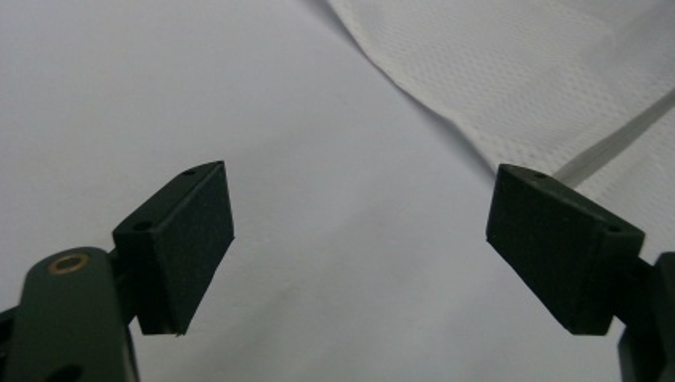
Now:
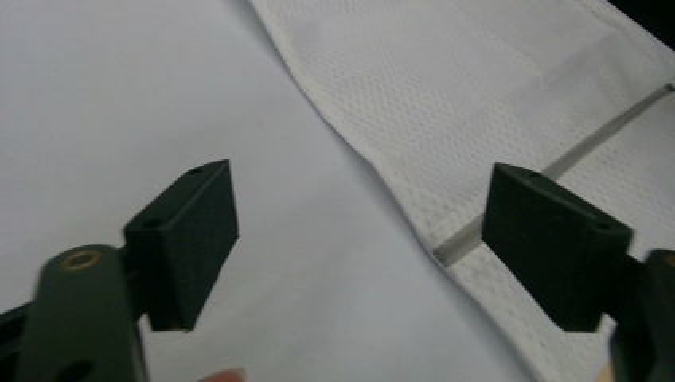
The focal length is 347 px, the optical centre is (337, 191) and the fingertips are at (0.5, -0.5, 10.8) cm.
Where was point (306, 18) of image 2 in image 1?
[371, 2]
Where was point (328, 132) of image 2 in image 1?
[405, 100]
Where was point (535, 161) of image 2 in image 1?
[618, 115]
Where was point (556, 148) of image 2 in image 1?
[639, 102]
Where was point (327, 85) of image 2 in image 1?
[397, 57]
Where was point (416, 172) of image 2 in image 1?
[496, 127]
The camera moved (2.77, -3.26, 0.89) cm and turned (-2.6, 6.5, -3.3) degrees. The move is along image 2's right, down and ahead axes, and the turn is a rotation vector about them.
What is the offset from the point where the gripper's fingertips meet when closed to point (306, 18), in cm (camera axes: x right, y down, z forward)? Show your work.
In image 1: (371, 2)
Lens distortion: small
With the camera's turn undone = (371, 2) rotated by (2.6, -6.5, 3.3) degrees = (343, -16)
Shift in x = 343 − 306 = 37 px
Pixels from centre = 343 − 337 = 6 px
Depth = (focal length × move right − pixels from centre × move ahead) ÷ shift = (347 × 2.77 − 6 × 0.89) ÷ 37 = (961.19 − 5.34) ÷ 37 = 955.85 ÷ 37 = 25.8 cm
Right of the camera = (x − centre x) × depth ÷ focal length = (306 − 337) × 25.8 ÷ 347 = -2.3 cm
Down from the camera = (y − centre y) × depth ÷ focal length = (18 − 191) × 25.8 ÷ 347 = -12.9 cm
From the fingertips = (right, down, depth) − fingertips = (-2.3, -12.9, 25.8) − (0.5, -0.5, 10.8) = (-2.8, -12.4, 15.0) cm
Would closing now pinch that exact spot? no
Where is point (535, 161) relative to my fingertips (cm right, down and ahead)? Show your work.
In image 1: (618, 115)
Lens distortion: small
With the camera's turn undone = (618, 115) rotated by (2.6, -6.5, 3.3) degrees = (564, 119)
Shift in y = 119 − 161 = -42 px
Pixels from centre = 119 − 191 = -72 px
Depth = (focal length × move down − pixels from centre × move ahead) ÷ shift = (347 × (-3.26) − (-72) × 0.89) ÷ (-42) = (-1131.22 − (-64.08)) ÷ (-42) = -1067.14 ÷ (-42) = 25.4 cm
Right of the camera = (x − centre x) × depth ÷ focal length = (535 − 337) × 25.4 ÷ 347 = 14.5 cm
Down from the camera = (y − centre y) × depth ÷ focal length = (161 − 191) × 25.4 ÷ 347 = -2.2 cm
From the fingertips = (right, down, depth) − fingertips = (14.5, -2.2, 25.4) − (0.5, -0.5, 10.8) = (14.0, -1.7, 14.6) cm
Would closing now pinch that exact spot? no
